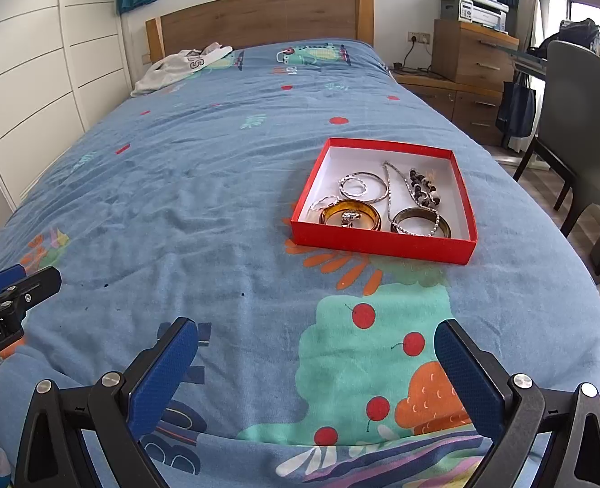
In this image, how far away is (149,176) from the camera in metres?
0.461

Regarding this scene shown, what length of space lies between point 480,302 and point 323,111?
0.575 m

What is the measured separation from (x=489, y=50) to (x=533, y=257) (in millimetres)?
1709

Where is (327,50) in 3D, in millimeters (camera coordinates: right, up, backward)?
(131, 1017, -1206)

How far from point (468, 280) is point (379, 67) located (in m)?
1.362

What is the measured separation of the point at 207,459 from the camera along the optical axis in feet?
0.558

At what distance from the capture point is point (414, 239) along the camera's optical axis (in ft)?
0.873

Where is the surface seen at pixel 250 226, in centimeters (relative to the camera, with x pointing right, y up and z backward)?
(-6.0, 2.1, -33.8)

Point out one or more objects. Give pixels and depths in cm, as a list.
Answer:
- headboard (260, 16): 134.7 cm
- red tray (382, 242): 28.1 cm

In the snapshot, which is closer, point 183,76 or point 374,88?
point 374,88

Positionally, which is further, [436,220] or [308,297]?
[436,220]

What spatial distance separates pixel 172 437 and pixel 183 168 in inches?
16.81

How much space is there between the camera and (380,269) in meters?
0.281

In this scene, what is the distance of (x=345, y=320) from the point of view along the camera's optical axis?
238mm

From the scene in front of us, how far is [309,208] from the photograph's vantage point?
0.352m

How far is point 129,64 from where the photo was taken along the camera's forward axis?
1.537m

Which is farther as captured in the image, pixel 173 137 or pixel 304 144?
pixel 173 137

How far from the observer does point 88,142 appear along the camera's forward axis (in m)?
0.742
